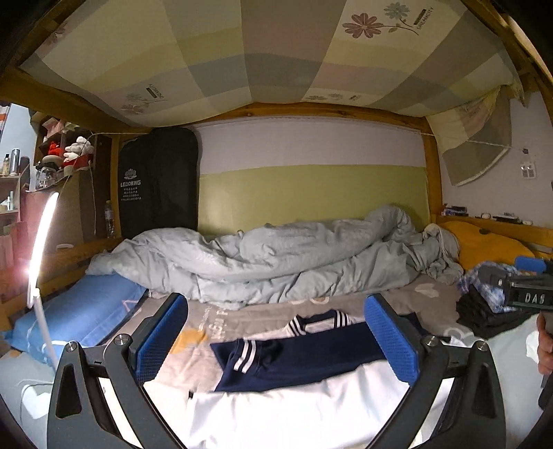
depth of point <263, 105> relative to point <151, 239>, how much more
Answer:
201 millimeters
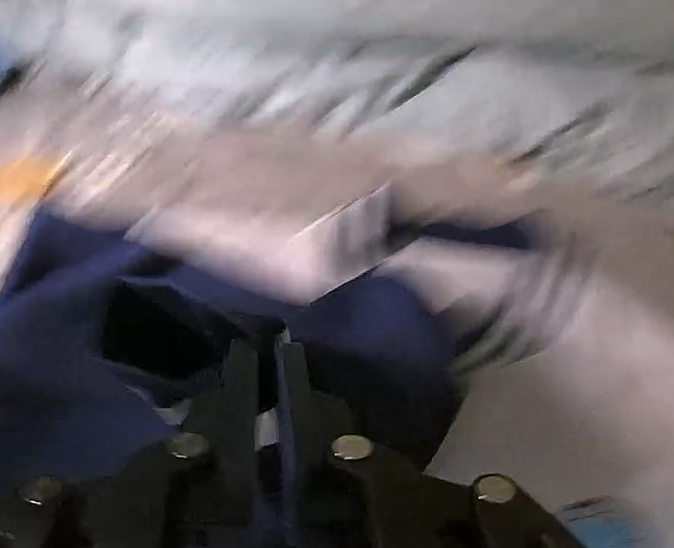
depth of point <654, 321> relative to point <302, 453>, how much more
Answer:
193 millimeters
